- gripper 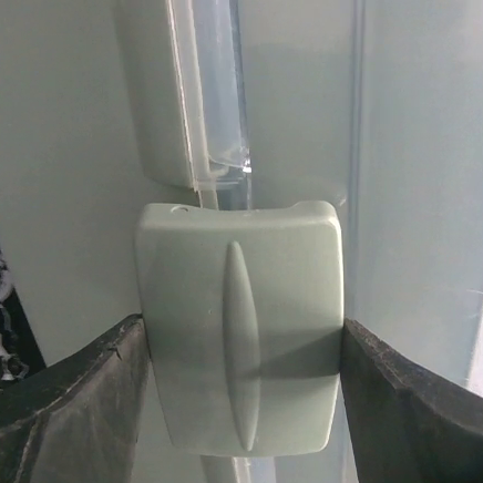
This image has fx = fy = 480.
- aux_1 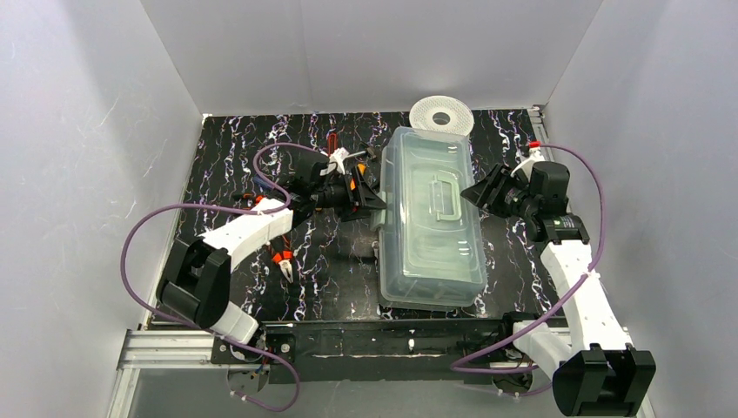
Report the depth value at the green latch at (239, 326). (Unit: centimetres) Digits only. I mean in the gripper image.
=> 13.6
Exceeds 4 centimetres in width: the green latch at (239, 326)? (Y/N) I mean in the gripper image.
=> Y
